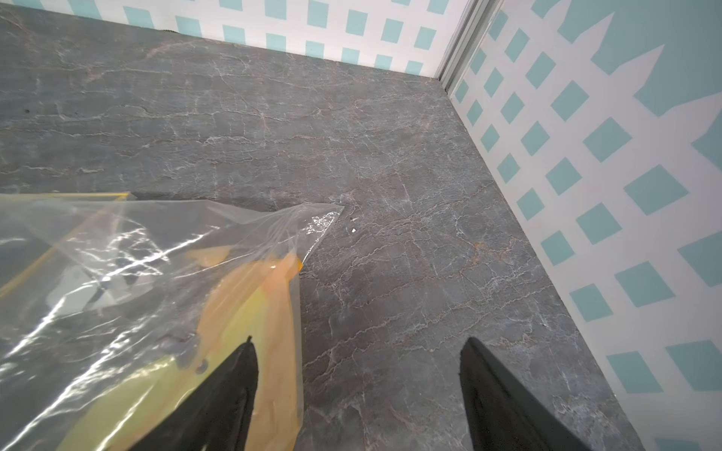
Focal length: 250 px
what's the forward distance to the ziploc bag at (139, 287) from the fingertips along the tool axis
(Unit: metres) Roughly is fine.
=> 0.07
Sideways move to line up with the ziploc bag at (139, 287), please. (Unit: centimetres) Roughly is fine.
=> 14 left
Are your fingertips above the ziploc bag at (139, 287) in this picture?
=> no
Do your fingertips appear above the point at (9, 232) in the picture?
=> no
